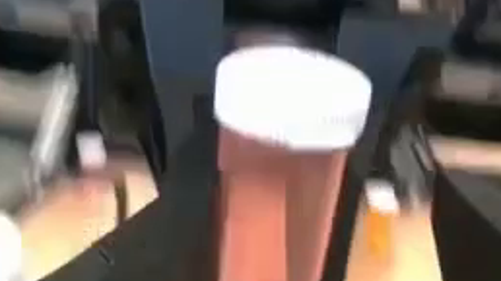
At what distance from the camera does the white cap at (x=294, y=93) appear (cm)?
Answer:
Roughly 10.4 centimeters.
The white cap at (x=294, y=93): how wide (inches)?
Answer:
Roughly 1.0 inches.
